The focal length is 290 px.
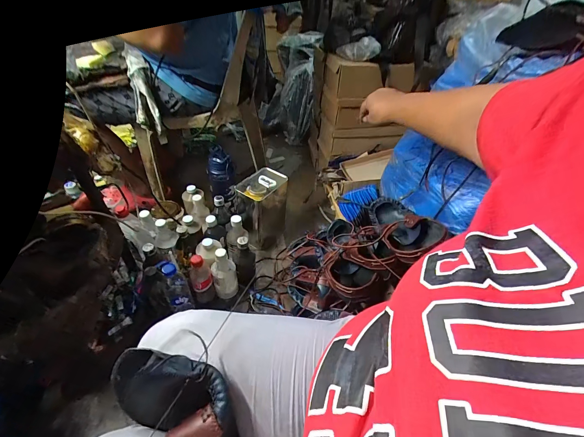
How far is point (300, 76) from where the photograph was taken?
142.1cm

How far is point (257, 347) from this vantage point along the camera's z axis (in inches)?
13.47

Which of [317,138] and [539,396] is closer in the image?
[539,396]

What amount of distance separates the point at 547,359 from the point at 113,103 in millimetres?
968

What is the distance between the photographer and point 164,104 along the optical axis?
82.5cm

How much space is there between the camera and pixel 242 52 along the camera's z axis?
0.80 meters

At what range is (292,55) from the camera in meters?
1.49

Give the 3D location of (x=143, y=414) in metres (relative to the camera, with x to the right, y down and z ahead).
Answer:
(-0.166, 0.221, 0.325)

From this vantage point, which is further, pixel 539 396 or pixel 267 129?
pixel 267 129

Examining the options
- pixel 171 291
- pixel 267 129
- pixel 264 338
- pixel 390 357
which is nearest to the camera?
pixel 390 357

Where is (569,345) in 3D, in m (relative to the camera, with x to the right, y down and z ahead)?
(0.125, 0.057, 0.131)

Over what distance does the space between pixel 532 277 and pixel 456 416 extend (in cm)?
8.4

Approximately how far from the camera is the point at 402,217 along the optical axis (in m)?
0.69

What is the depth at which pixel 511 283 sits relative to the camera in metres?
0.16

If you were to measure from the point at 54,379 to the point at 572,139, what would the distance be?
2.999ft

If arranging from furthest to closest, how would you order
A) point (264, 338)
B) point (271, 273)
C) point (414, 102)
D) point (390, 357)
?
point (271, 273) → point (414, 102) → point (264, 338) → point (390, 357)

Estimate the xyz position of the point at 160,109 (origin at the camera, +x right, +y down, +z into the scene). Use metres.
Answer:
(-0.382, -0.318, 0.844)

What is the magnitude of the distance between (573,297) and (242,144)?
1.50m

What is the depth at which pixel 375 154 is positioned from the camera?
1.09 m

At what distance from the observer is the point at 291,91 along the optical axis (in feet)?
4.67

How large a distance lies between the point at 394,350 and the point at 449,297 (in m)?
0.05

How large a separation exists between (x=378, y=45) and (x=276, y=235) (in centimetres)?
74.2

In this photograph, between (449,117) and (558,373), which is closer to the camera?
(558,373)
